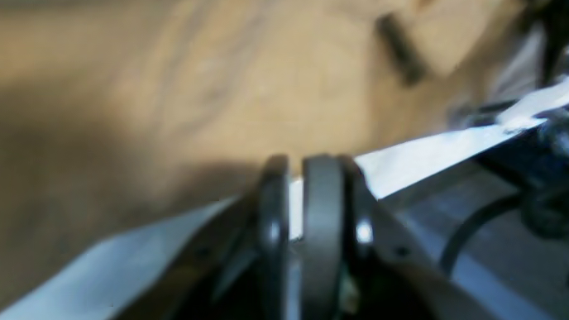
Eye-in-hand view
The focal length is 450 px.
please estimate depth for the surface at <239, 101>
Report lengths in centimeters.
Roughly 16.4 cm.

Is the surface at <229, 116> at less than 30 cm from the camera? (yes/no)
Yes.

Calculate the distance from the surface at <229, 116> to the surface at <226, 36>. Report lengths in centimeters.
Roughly 2.9 cm.

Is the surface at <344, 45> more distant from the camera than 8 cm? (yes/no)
Yes.

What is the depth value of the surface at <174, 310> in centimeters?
Roughly 7.0 cm.

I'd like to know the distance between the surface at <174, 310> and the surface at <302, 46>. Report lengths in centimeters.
Roughly 12.2 cm.

